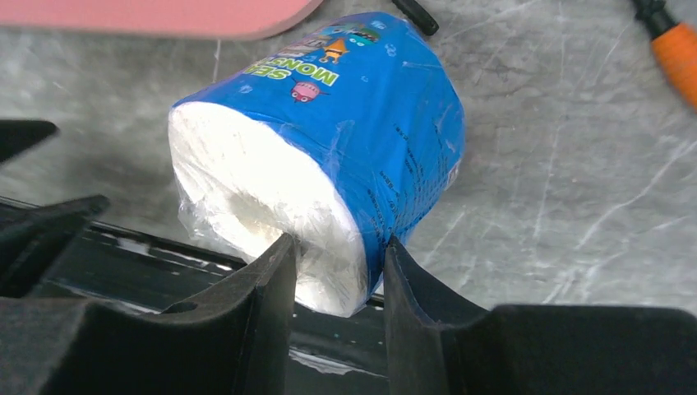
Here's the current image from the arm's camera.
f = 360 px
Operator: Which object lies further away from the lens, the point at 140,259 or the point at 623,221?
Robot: the point at 140,259
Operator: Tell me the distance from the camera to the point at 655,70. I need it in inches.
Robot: 10.2 inches
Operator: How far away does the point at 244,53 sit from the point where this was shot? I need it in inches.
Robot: 11.7 inches
